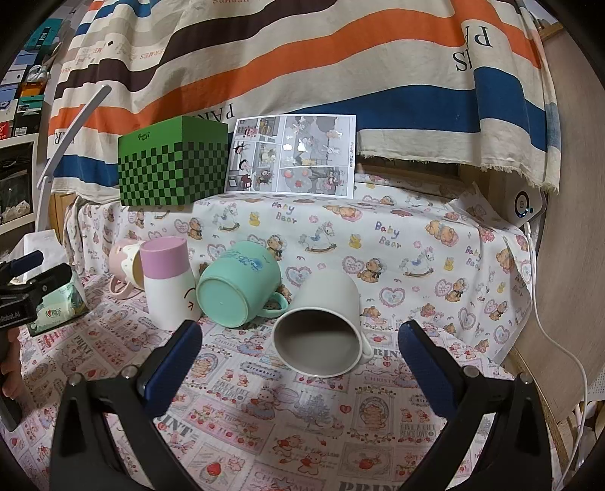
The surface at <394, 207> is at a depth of 0.304 m.
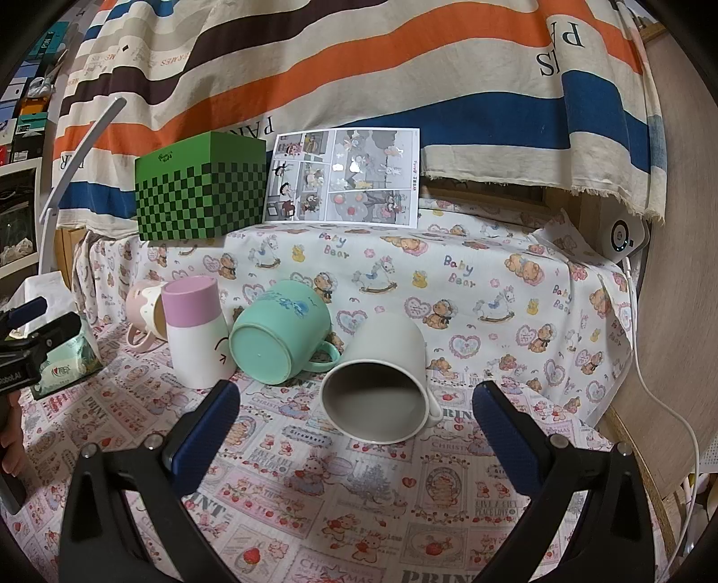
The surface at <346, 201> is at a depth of 0.361 m.
